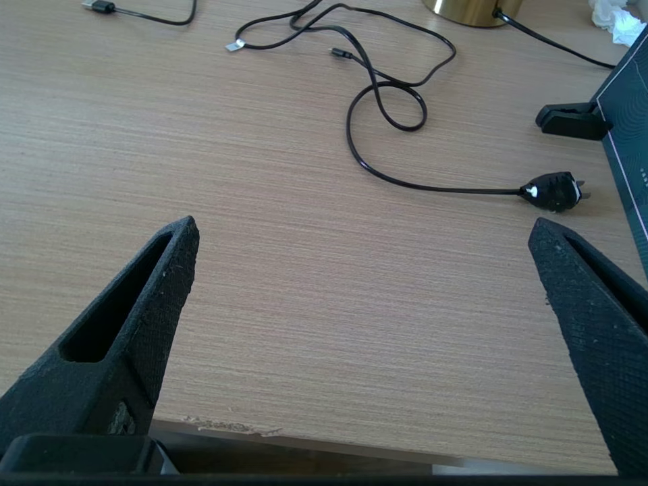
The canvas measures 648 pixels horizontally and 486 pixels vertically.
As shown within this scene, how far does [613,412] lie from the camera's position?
0.09 m

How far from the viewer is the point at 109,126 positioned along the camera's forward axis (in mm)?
350

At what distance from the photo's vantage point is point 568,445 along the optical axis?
25.0 cm

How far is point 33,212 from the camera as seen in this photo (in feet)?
0.99

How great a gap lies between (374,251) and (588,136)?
9.60 inches

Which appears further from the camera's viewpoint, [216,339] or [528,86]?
[528,86]

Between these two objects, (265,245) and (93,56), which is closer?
(265,245)

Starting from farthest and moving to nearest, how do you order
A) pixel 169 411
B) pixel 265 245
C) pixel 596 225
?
1. pixel 596 225
2. pixel 265 245
3. pixel 169 411

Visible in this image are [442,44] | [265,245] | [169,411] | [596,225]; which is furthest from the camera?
[442,44]

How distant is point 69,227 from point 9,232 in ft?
0.12

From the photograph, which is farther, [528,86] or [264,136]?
[528,86]

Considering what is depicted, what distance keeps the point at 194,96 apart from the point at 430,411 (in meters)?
0.31

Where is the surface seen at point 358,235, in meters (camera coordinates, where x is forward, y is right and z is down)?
(0.314, 0.024, -0.006)

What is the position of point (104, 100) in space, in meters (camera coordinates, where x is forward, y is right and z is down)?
(0.366, -0.183, -0.118)

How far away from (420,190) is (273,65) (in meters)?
0.19

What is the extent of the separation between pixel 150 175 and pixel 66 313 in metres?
0.12

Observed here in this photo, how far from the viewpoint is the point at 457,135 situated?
0.38 metres

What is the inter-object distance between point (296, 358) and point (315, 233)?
0.09 m

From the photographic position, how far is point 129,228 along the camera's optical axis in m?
0.30

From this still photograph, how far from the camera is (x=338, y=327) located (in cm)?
27.6

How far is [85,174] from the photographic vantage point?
0.32m

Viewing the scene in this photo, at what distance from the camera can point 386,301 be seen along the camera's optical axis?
0.947ft

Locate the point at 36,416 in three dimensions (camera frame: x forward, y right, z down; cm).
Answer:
(6.5, -4.3, 2.6)
